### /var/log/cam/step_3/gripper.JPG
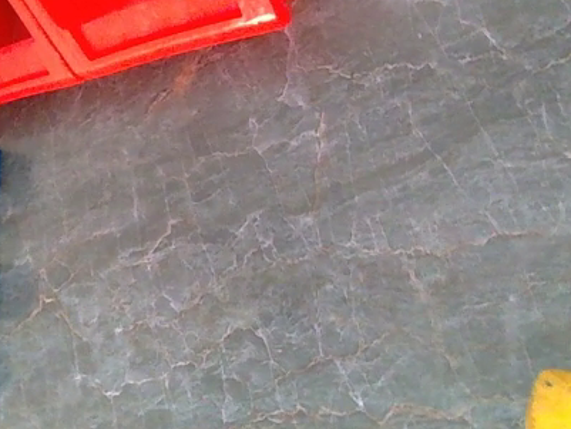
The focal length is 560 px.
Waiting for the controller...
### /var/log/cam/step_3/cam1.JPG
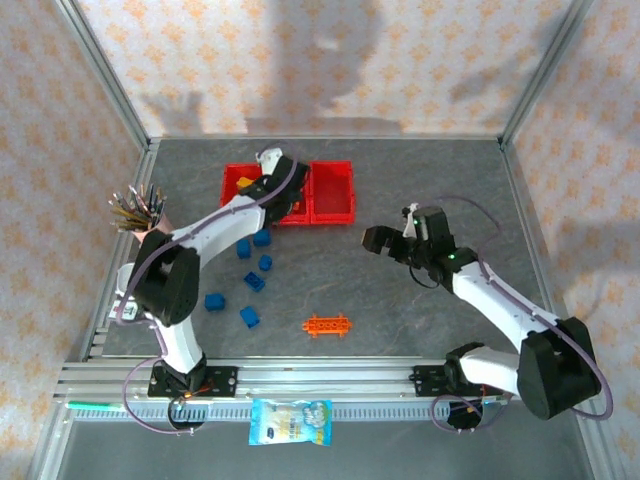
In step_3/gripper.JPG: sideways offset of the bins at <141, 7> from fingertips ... Left: 4.5 centimetres.
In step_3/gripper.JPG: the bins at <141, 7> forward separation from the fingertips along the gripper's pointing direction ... 17.7 centimetres.
